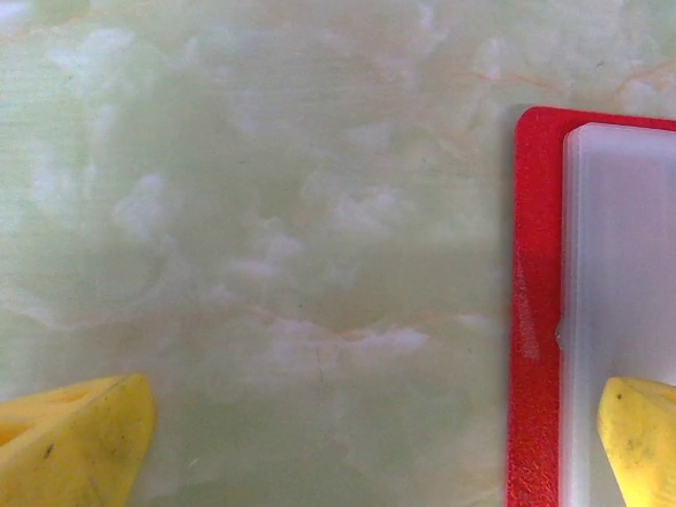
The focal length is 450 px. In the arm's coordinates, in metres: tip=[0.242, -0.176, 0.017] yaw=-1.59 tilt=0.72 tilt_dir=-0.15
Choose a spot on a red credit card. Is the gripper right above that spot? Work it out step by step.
Red credit card: at (533, 423)
Going straight down, the gripper lands at: (370, 369)
Offset right in the image ~ 0.037 m
Offset up in the image ~ -0.011 m
Image right, in the arm's axes = (cos(yaw), sin(yaw)) = (cos(-1.59), sin(-1.59)) = (-0.019, -1.000)
Image up, in the arm's axes = (-sin(yaw), cos(yaw)) = (1.000, -0.019)
Move = offset right * image right + offset up * image up = 0.037 * (-0.019, -1.000) + (-0.011) * (1.000, -0.019) = (-0.012, -0.037) m
New position = tip + move = (0.242, -0.176) + (-0.012, -0.037) = (0.230, -0.213) m
Distance to move = sqrt((-0.012)**2 + (-0.037)**2) = 0.039 m
Lined up (within 0.02 m)? 0.039 >= 0.02, so no
